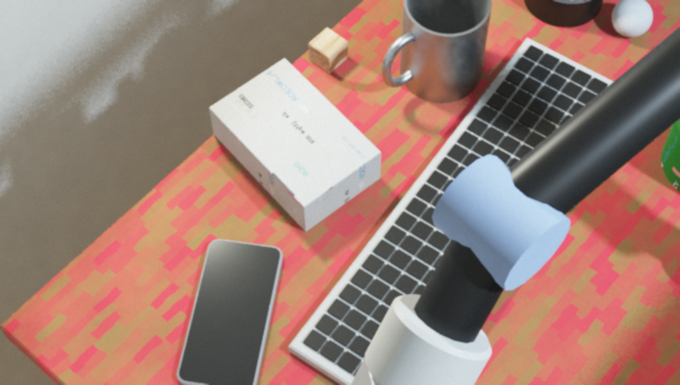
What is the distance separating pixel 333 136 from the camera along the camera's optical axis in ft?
3.77

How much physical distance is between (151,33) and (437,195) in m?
0.62

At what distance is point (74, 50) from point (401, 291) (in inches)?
24.75

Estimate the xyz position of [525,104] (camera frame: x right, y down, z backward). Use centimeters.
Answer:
(19.0, -9.0, -120.6)

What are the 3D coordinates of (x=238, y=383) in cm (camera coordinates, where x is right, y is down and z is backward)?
(-9.1, 17.2, -106.0)

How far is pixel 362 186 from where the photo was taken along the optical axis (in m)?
1.17

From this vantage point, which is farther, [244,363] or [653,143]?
[653,143]

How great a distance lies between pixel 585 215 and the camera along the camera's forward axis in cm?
115.8

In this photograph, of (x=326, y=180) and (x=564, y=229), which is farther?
(x=326, y=180)

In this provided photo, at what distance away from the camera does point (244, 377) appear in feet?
3.49

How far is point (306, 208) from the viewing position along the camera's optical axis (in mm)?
1116

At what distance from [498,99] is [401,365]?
23.12 inches

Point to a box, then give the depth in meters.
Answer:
[296,143], 1.146 meters

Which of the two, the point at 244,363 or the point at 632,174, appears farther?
the point at 632,174

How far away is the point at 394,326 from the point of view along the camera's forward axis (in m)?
0.68

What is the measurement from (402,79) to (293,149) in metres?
0.15

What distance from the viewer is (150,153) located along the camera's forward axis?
5.921ft

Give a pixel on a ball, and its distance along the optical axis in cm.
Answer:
(632,18), 123.9 cm

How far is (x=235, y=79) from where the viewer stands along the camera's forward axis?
6.162 ft
